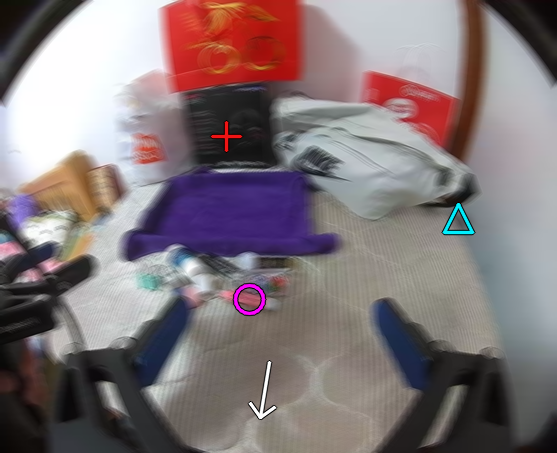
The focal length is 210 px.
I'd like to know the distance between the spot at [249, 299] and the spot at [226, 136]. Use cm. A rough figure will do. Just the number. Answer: 41
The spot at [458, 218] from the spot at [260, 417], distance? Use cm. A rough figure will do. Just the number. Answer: 62
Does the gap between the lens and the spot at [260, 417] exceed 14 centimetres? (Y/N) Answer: Y
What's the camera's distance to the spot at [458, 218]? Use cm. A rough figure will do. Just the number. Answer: 44
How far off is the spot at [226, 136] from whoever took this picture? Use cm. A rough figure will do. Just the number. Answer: 48
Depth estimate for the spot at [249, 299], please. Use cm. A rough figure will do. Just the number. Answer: 29
